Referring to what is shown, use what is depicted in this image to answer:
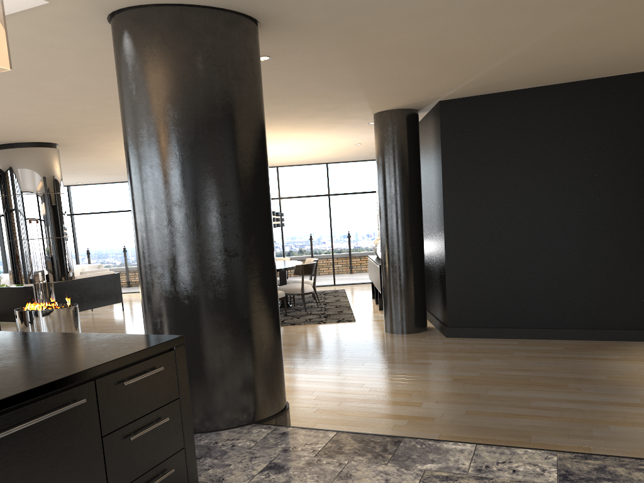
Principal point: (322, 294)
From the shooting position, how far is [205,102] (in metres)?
3.23

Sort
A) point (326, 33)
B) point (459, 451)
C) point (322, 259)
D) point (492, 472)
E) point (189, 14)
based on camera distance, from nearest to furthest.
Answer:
point (492, 472)
point (459, 451)
point (189, 14)
point (326, 33)
point (322, 259)

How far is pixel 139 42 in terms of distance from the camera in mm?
3150

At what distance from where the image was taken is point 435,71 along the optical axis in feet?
16.3

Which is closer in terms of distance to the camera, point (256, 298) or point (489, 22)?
point (256, 298)

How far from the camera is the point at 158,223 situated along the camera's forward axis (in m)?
3.28

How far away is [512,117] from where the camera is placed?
6015 millimetres

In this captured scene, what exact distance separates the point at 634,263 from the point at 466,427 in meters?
3.23

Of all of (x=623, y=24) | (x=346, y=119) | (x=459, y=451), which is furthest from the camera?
(x=346, y=119)

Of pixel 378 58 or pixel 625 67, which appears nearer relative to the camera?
pixel 378 58

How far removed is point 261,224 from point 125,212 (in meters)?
11.2

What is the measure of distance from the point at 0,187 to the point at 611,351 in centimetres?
765

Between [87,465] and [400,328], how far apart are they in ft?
18.2

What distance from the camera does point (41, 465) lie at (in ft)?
5.11

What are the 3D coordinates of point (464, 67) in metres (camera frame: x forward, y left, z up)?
(4.92, -1.26, 2.01)

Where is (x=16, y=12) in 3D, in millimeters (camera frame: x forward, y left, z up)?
(3102, 1706, 1575)

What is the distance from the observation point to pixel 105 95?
508cm

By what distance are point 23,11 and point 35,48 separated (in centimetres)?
67

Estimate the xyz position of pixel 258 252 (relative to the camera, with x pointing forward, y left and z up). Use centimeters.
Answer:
(351, 40, 27)

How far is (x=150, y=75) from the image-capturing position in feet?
10.4

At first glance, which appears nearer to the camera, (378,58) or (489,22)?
(489,22)

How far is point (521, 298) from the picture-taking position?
20.5 ft

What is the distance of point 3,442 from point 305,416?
9.68 ft
